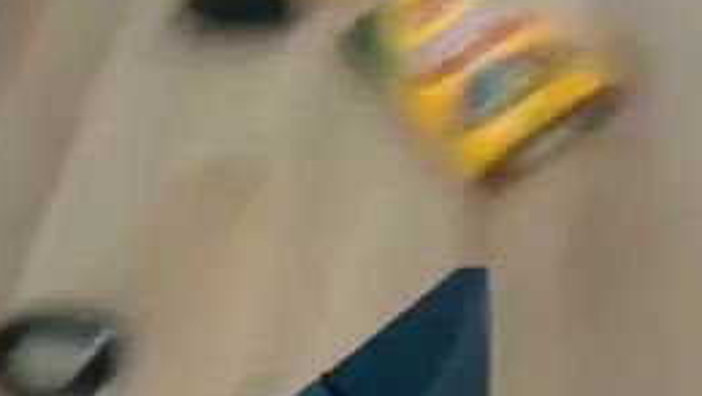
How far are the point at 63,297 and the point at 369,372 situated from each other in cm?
32.5

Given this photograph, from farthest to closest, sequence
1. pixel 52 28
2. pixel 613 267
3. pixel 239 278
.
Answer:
pixel 52 28 → pixel 239 278 → pixel 613 267

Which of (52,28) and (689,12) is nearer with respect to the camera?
(689,12)

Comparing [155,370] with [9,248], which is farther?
[9,248]

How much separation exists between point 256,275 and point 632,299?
148 mm

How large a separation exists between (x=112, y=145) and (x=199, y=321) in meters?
0.10

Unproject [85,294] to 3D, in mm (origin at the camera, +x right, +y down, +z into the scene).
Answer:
(-101, 38, 380)

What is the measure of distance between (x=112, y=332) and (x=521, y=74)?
0.19m

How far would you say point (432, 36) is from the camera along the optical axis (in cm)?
38.8

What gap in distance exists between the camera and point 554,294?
329 mm

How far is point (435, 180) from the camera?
1.201ft

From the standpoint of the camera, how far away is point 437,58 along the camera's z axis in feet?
1.25

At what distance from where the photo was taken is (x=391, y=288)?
34.7 centimetres

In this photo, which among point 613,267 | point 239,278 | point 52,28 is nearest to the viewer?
point 613,267

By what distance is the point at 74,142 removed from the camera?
42.0 centimetres

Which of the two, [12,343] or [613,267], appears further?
[12,343]

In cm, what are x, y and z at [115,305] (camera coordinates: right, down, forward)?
(-8.9, 4.1, 37.3)

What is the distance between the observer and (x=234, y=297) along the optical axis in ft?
1.19

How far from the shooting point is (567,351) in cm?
31.7

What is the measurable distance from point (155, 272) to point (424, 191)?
0.11 m

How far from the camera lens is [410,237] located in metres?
0.36

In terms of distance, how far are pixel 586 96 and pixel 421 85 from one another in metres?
0.07

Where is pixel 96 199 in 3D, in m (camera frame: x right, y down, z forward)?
(-0.103, 0.000, 0.401)
